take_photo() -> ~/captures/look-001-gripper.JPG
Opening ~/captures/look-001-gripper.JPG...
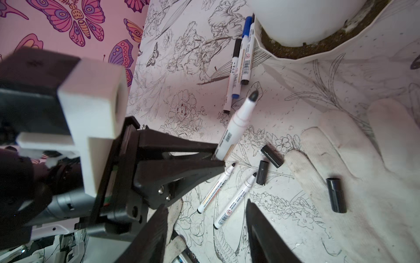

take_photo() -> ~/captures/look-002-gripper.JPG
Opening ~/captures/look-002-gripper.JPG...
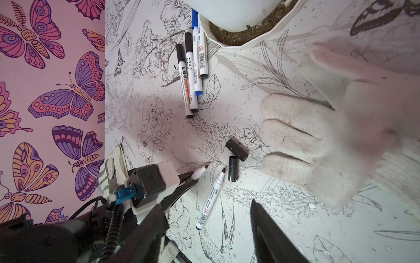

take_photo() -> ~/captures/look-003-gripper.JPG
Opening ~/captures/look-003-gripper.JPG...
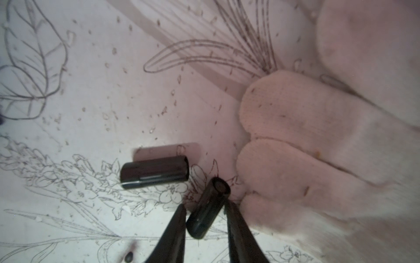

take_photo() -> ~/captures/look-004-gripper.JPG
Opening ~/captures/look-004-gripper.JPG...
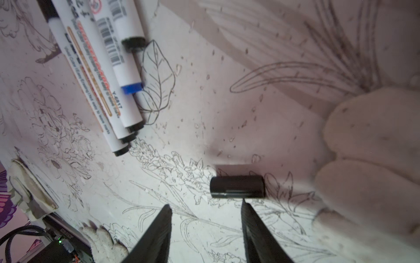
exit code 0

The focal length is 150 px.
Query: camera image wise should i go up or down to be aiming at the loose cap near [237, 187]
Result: up
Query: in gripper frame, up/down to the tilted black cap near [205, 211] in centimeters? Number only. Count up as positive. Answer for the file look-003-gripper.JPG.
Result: 0.8
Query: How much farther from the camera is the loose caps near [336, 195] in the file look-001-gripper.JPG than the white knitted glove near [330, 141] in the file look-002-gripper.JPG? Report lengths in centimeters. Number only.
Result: 2.3
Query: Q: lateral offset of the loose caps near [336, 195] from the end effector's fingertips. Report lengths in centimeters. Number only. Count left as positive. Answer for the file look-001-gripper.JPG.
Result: -15.1
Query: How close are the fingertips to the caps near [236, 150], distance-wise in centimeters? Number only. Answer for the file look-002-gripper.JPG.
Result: 13.0
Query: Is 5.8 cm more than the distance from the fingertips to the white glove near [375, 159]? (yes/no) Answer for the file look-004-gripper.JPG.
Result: No
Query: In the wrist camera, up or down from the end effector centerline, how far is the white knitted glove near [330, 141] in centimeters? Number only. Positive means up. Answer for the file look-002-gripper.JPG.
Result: 1.1
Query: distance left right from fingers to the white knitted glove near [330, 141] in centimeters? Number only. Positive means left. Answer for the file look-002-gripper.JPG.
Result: -12.4
